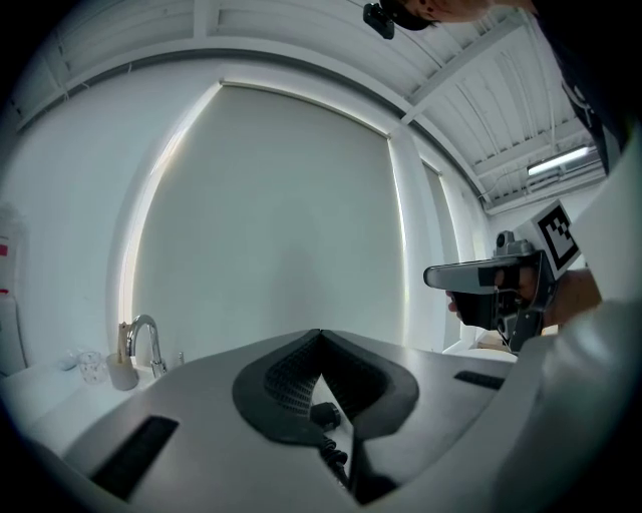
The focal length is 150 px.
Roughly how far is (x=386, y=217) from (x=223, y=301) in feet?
3.613

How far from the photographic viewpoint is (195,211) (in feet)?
1.744

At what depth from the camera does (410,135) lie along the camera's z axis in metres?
1.202

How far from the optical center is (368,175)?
3.389 feet

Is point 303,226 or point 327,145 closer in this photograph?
point 303,226

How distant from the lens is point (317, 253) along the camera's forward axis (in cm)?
75.5

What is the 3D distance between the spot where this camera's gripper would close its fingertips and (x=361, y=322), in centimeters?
79.7

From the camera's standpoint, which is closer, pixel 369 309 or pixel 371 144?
pixel 369 309

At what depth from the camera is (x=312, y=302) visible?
704 mm

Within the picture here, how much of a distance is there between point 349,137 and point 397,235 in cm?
88.1

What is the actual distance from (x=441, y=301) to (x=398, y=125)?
167.6cm

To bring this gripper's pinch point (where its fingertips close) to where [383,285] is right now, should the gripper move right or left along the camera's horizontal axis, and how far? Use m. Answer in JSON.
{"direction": "right", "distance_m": 0.385}

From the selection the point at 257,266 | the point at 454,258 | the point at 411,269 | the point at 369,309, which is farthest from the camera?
the point at 454,258

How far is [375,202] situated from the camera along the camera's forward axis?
1008 millimetres

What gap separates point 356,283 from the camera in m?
0.832

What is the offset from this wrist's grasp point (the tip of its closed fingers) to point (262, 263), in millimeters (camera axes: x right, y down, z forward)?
(-267, -27, 523)

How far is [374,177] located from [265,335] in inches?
49.05

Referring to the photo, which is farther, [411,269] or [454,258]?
[454,258]

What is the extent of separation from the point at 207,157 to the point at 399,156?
4.973 feet

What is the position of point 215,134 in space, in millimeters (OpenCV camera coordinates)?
(-590, -678, 597)

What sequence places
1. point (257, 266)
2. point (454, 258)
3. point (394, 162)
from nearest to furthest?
1. point (257, 266)
2. point (394, 162)
3. point (454, 258)

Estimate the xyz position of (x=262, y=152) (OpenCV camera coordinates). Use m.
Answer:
(-0.328, -0.575, 0.706)

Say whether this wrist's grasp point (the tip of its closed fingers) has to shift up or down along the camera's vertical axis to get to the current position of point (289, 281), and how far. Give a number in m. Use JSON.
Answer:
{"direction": "down", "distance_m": 0.056}

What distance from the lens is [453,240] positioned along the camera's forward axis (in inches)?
59.60

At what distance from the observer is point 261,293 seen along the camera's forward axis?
611 millimetres

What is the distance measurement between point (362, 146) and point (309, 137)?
49.1 centimetres

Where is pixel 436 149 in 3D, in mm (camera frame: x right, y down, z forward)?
(1521, -1423, 1468)
